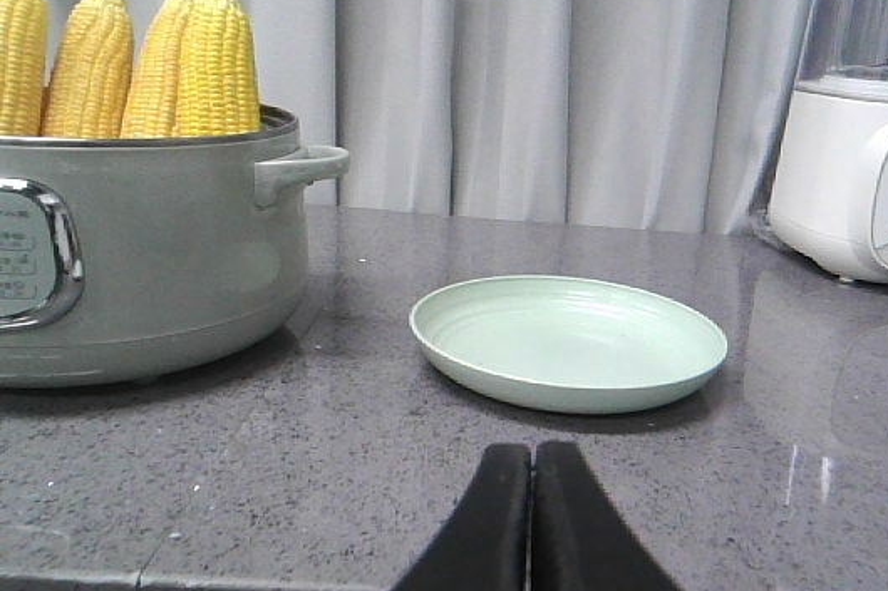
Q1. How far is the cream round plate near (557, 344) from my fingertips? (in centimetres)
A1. 42.7 centimetres

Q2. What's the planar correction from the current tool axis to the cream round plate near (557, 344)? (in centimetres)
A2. 1.8 centimetres to the right / 15.4 centimetres down

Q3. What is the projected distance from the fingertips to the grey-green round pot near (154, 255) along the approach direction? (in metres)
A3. 0.293 metres

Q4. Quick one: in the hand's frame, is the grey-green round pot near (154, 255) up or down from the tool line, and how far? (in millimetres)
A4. 58 millimetres down

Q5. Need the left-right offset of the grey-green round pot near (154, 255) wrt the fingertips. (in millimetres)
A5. 185 millimetres to the left

